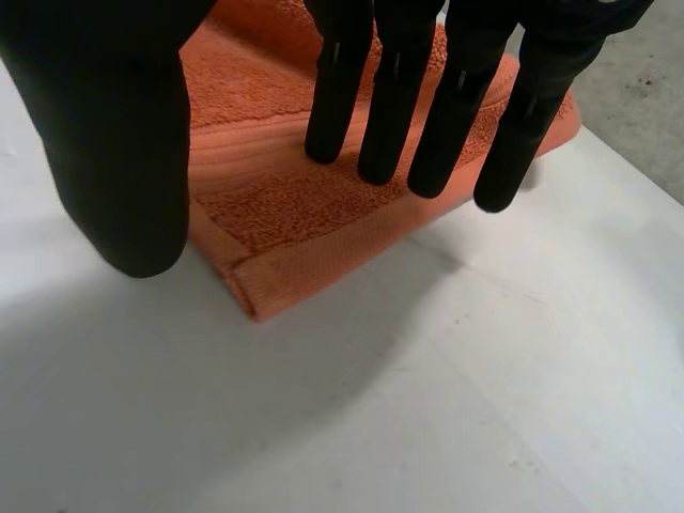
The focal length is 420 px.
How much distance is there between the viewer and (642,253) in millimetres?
293

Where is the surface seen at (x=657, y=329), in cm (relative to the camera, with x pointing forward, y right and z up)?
(22.2, 17.1, -4.1)

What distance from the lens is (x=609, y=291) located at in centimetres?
22.3

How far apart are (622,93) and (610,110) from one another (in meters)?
0.02

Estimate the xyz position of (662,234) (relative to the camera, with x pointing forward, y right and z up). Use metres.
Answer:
(0.352, 0.274, 0.016)

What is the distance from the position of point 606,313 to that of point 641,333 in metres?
0.02

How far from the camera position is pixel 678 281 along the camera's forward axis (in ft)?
0.95

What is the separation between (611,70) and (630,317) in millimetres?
446

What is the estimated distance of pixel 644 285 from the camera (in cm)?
25.4

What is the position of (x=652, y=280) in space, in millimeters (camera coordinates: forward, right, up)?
(266, 201, -18)

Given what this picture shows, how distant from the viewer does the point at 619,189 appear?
0.39 m

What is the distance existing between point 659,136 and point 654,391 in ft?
1.52

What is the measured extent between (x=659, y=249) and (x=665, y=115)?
0.935 ft

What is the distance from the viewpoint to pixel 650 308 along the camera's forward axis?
0.776 feet

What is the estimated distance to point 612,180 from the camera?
0.41 m

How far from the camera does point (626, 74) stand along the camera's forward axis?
20.18 inches

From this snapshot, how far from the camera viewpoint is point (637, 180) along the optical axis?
1.547 ft
